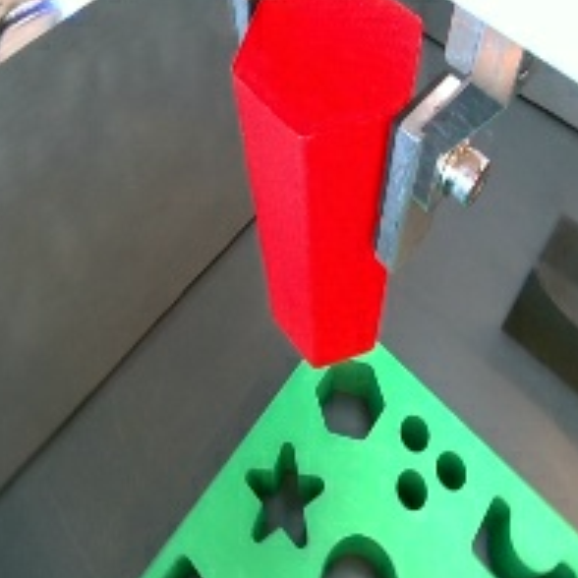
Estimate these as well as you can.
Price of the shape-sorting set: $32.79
> Tell me how far into the scene the surface at x=131, y=349 sits, measured from the camera. Reply in plain English.
Measured from the camera, the surface at x=131, y=349 is 42.7 centimetres away.
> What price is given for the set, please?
$32.79
> Report the point-to-point distance between the surface at x=66, y=166 and the green board located at x=228, y=549. Reply in plain English.
The actual distance between the surface at x=66, y=166 and the green board located at x=228, y=549 is close to 26.4 centimetres.
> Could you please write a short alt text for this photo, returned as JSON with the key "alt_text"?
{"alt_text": "A gripper holds a red hexagonal block above a green board with shaped cutouts on a dark grey surface."}
> depth of the green board located at x=228, y=549
Reply in plain English.
The distance between the lens and the green board located at x=228, y=549 is 31.0 centimetres.
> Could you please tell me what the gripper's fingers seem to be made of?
They seem to be made of shiny, silver-coloured metal.
> Need to know the nearer one: the surface at x=538, y=476 or the surface at x=573, y=308. Reply in plain English.
Of the two, the surface at x=538, y=476 and the surface at x=573, y=308, the one nearest the camera is the surface at x=538, y=476.
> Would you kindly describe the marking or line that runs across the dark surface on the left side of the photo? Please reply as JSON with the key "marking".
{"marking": "a thin, dark, straight diagonal line, like a seam"}
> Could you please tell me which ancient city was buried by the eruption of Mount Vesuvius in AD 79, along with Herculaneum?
Pompeii
